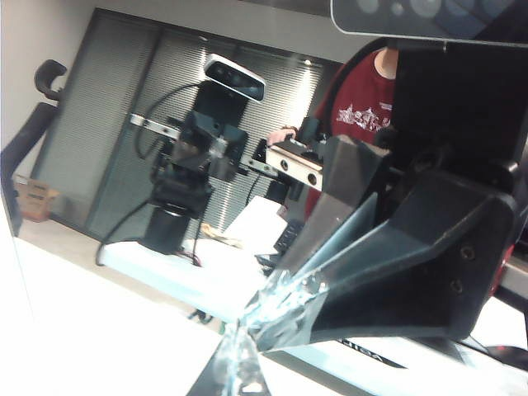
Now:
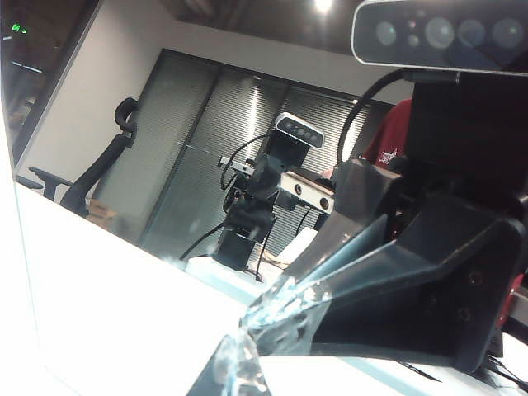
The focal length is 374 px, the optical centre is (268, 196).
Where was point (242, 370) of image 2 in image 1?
on the gripper
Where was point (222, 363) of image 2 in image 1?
on the gripper
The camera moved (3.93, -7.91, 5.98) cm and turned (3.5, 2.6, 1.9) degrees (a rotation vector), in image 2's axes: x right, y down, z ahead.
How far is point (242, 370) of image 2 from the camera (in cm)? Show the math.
In image 1: it moves with the camera, so can't triangulate
Depth by eye ≈ 8.2 cm
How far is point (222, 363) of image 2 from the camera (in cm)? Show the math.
In image 1: it moves with the camera, so can't triangulate
Depth by eye ≈ 8.4 cm
